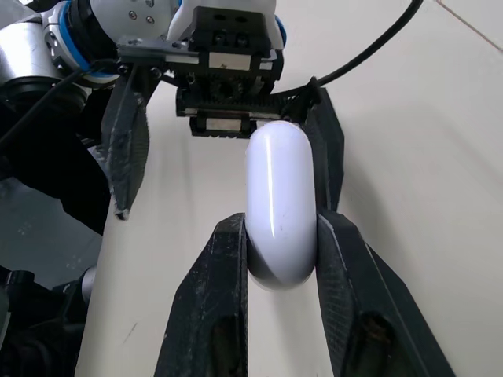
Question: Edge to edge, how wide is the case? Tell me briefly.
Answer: I'd say 0.8 inches.

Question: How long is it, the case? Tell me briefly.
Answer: It's about 2.0 inches long.

